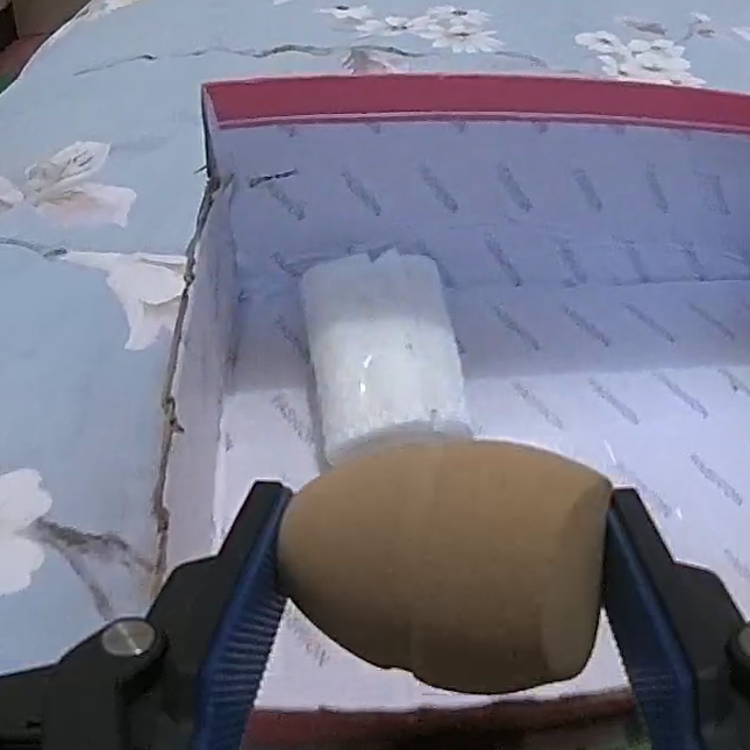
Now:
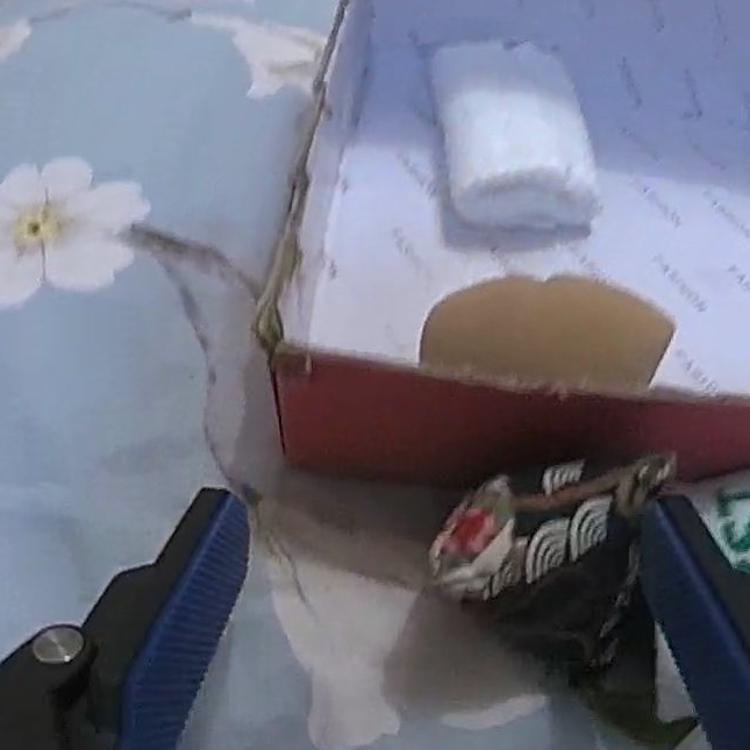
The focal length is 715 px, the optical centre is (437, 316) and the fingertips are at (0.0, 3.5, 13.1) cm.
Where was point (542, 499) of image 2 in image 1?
out of view
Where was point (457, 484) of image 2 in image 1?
[354, 746]
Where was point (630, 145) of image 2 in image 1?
[509, 338]
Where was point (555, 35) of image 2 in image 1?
[419, 234]
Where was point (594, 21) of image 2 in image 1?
[458, 213]
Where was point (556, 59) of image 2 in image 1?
[424, 259]
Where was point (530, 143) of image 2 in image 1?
[393, 390]
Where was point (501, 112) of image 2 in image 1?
[365, 351]
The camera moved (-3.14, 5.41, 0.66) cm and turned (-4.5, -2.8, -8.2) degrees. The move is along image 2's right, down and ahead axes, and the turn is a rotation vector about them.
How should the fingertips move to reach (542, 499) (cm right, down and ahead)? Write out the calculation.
Same point in image 1: out of view, so can't triangulate
Depth ≈ 12.1 cm
Right of the camera = (x - centre x) · depth / focal length = (542 - 437) · 12.1 / 715 = 1.8 cm
Down from the camera = (y - centre y) · depth / focal length = (499 - 316) · 12.1 / 715 = 3.1 cm
Offset = (right, down, depth) - fingertips = (1.8, 3.1, 12.1) - (0.0, 3.5, 13.1) = (1.8, -0.4, -1.0) cm
If I closed now, would that point be between the fingertips? yes
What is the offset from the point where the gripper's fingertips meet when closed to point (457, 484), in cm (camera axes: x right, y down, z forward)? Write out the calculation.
Same point in image 1: (354, 746)
Lens distortion: too large to triangulate
Depth ≈ 15.4 cm
Right of the camera = (x - centre x) · depth / focal length = (457 - 437) · 15.4 / 715 = 0.4 cm
Down from the camera = (y - centre y) · depth / focal length = (484 - 316) · 15.4 / 715 = 3.6 cm
Offset = (right, down, depth) - fingertips = (0.4, 3.6, 15.4) - (0.0, 3.5, 13.1) = (0.4, 0.1, 2.3) cm
If I closed now, would that point be between the fingertips? no
